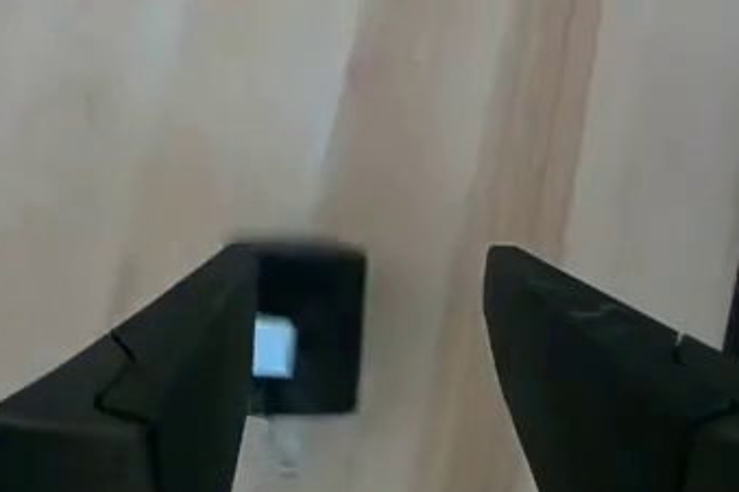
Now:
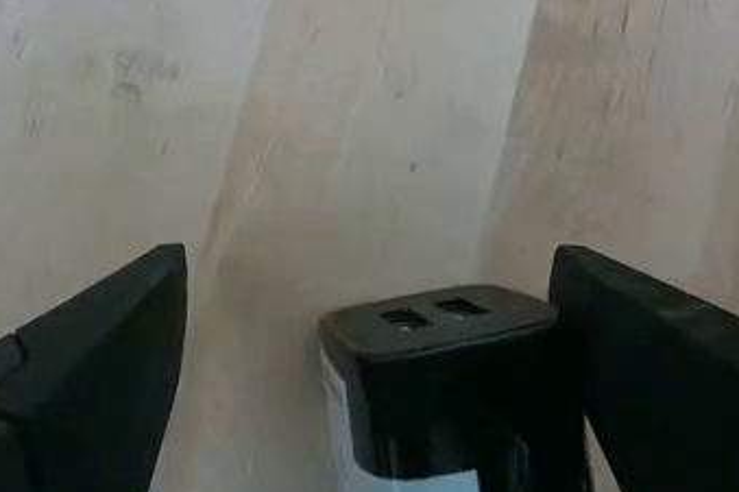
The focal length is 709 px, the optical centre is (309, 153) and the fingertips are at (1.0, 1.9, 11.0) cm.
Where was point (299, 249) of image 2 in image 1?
[195, 201]
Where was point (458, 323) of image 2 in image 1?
[293, 251]
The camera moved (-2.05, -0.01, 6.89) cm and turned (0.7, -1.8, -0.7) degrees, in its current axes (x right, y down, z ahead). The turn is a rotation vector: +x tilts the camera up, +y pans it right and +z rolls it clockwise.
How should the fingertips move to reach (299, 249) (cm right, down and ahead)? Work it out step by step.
Same point in image 1: (195, 201)
Lens distortion: small
Corrected for the turn = (195, 201) rotated by (-0.7, 1.8, 0.7) degrees = (217, 208)
Parallax in x = 217 − 299 = -82 px
Pixels from centre = 217 − 309 = -92 px
Depth = (focal length × move right − pixels from centre × move ahead) ÷ parallax = (709 × (-2.05) − (-92) × 6.89) ÷ (-82) = (-1453.45 − (-633.88)) ÷ (-82) = -819.57 ÷ (-82) = 10.0 cm
Right of the camera = (x − centre x) × depth ÷ focal length = (299 − 309) × 10.0 ÷ 709 = -0.1 cm
Down from the camera = (y − centre y) × depth ÷ focal length = (249 − 153) × 10.0 ÷ 709 = 1.4 cm
From the fingertips = (right, down, depth) − fingertips = (-0.1, 1.4, 10.0) − (1.0, 1.9, 11.0) = (-1.1, -0.5, -1.0) cm
Would the fingertips close on that exact spot? yes
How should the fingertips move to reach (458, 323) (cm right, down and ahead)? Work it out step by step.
Same point in image 1: (293, 251)
Lens distortion: small
Corrected for the turn = (293, 251) rotated by (-0.7, 1.8, 0.7) degrees = (314, 260)
Parallax in x = 314 − 458 = -144 px
Pixels from centre = 314 − 309 = 5 px
Depth = (focal length × move right − pixels from centre × move ahead) ÷ parallax = (709 × (-2.05) − 5 × 6.89) ÷ (-144) = (-1453.45 − 34.45) ÷ (-144) = -1487.9 ÷ (-144) = 10.3 cm
Right of the camera = (x − centre x) × depth ÷ focal length = (458 − 309) × 10.3 ÷ 709 = 2.2 cm
Down from the camera = (y − centre y) × depth ÷ focal length = (323 − 153) × 10.3 ÷ 709 = 2.5 cm
From the fingertips = (right, down, depth) − fingertips = (2.2, 2.5, 10.3) − (1.0, 1.9, 11.0) = (1.2, 0.6, -0.7) cm
Would the fingertips close on that exact spot? yes
